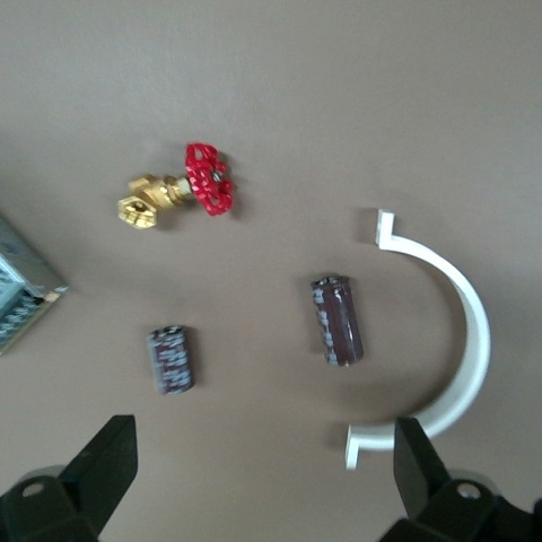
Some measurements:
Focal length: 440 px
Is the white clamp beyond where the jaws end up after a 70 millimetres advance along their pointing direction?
yes

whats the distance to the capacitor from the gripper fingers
166 millimetres

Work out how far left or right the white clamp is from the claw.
145 millimetres to the right

